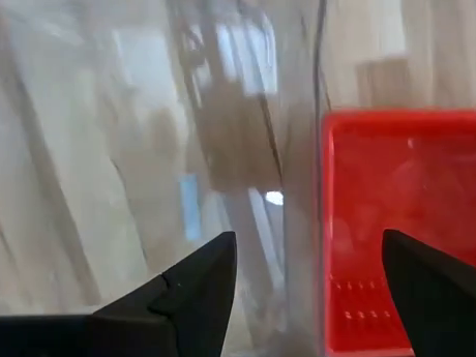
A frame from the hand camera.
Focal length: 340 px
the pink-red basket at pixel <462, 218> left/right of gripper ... right
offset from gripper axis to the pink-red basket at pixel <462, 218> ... right 11.2cm, then down 4.5cm
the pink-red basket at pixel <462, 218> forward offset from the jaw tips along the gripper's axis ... 11.1cm
